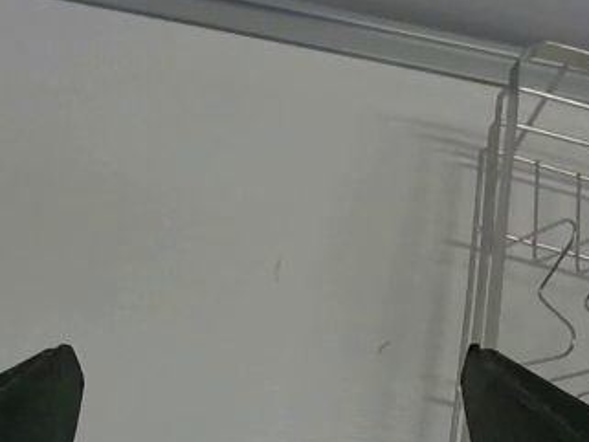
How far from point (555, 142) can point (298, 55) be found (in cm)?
19.9

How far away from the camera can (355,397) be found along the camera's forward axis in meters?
0.42

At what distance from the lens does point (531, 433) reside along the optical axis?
0.350 feet

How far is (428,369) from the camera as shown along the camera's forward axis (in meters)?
0.43

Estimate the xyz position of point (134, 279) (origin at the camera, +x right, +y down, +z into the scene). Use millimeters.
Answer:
(-96, 36, 430)

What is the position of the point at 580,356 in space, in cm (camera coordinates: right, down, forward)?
(18.4, 8.7, 45.3)

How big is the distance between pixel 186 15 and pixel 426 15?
0.624ft

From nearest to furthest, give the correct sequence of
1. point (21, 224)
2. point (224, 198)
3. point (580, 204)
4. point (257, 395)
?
point (257, 395), point (21, 224), point (224, 198), point (580, 204)

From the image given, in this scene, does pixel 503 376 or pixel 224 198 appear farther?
pixel 224 198

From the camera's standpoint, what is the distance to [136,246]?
1.445 ft

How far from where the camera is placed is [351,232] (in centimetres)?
47.0

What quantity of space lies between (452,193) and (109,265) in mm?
234

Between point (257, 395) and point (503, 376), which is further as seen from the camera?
point (257, 395)

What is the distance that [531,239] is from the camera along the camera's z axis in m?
0.49

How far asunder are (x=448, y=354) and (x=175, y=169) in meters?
0.21

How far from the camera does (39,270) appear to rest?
0.42 metres

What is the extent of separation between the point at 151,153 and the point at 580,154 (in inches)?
12.19

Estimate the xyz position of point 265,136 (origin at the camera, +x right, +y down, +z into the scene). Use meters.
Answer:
(-0.020, -0.056, 0.494)

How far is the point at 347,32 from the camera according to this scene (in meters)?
0.55

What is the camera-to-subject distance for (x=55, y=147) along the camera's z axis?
0.47 m

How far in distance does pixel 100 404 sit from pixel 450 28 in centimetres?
39.9

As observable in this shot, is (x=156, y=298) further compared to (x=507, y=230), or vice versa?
(x=507, y=230)

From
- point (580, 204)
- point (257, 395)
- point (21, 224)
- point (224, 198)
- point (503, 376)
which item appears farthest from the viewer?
point (580, 204)
